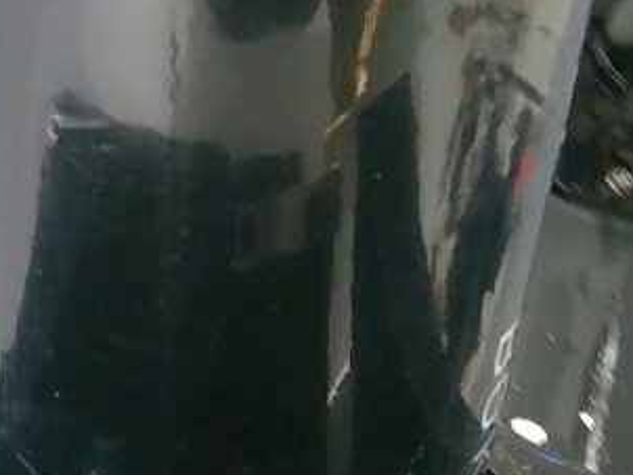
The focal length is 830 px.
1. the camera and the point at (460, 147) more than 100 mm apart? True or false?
false
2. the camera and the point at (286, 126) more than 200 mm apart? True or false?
false
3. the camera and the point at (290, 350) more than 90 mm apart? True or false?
false
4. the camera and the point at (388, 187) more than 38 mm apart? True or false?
true
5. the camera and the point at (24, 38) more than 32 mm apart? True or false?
true
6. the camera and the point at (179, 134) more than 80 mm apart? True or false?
false
